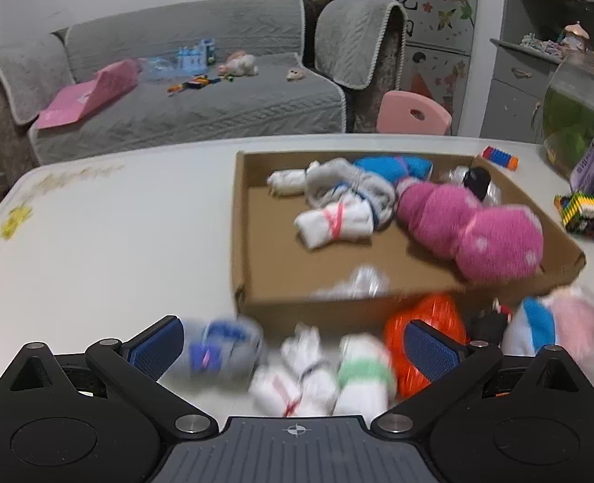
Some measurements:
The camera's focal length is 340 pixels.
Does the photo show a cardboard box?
Yes

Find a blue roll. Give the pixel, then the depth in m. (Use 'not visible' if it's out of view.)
394,168, 0.371 m

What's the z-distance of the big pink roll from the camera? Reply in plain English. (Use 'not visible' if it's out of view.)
The depth is 0.265 m.

